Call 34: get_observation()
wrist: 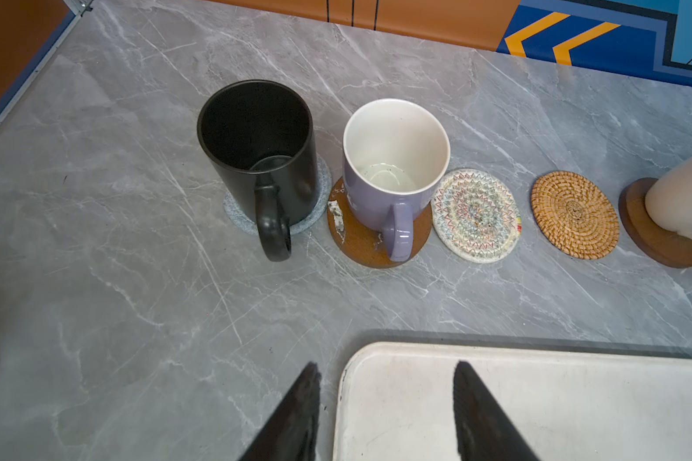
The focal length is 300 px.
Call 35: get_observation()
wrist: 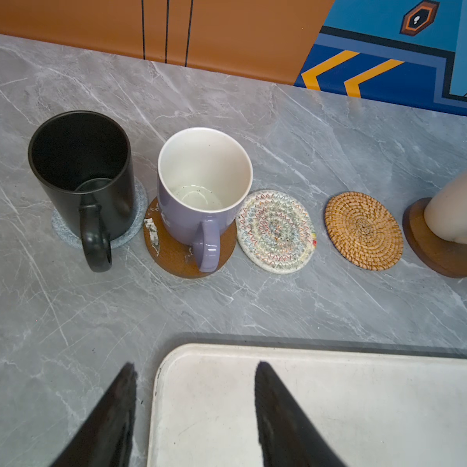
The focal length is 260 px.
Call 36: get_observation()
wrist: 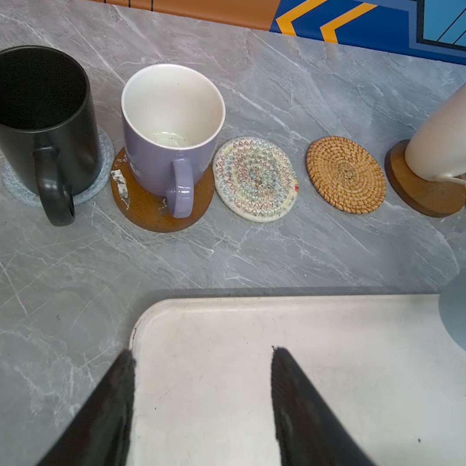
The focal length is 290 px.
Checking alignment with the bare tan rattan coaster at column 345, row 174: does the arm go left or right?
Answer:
right
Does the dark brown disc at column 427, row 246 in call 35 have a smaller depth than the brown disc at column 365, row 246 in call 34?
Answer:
No.
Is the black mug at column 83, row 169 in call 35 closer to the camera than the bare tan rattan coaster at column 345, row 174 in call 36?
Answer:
Yes.
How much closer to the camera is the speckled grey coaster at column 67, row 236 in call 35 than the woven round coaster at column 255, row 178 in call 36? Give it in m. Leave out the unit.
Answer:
0.050
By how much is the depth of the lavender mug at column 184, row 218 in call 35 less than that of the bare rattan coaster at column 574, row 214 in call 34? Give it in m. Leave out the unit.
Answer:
0.113
